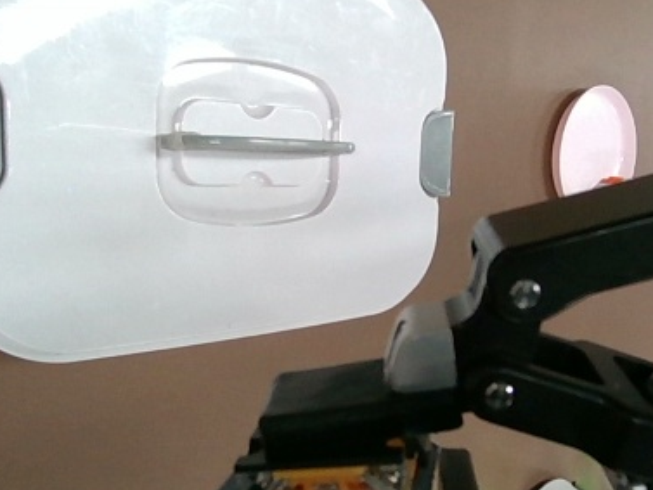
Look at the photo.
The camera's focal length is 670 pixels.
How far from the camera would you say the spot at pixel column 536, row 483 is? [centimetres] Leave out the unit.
93.1
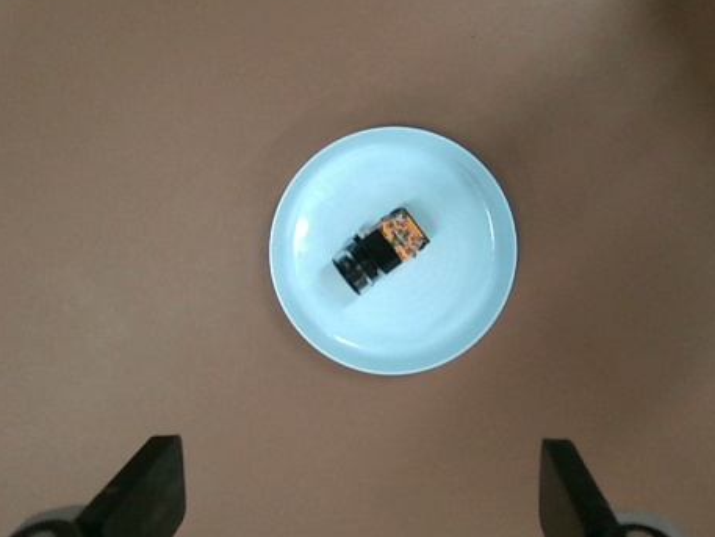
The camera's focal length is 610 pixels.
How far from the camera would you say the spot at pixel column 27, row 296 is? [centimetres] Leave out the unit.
47.3
